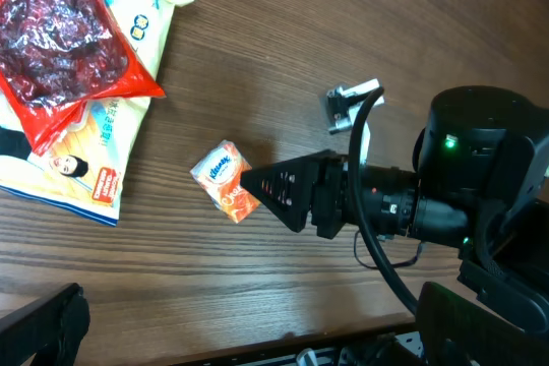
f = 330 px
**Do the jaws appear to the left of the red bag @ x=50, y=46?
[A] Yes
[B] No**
B

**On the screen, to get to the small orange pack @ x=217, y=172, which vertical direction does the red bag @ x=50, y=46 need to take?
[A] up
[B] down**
B

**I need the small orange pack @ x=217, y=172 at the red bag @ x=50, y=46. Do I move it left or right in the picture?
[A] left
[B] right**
A

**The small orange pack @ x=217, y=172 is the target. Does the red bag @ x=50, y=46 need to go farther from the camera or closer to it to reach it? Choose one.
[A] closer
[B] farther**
B

